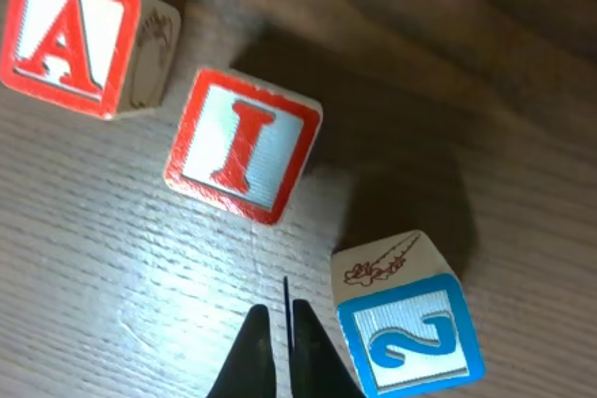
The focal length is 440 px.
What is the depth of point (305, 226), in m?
0.133
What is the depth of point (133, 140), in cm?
13.3
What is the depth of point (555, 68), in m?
0.117
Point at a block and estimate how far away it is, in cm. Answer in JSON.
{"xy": [90, 30], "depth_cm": 9.8}
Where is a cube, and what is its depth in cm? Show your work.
Position in the image: (398, 291)
Edges: (381, 239), (426, 391)
Size in the image = √((426 − 381)² + (391 − 239)²) = 159 px
Actual size ≈ 4.0 cm
Depth = focal length × actual size / size in the image = 440 × 4.0 / 159 = 11.1 cm
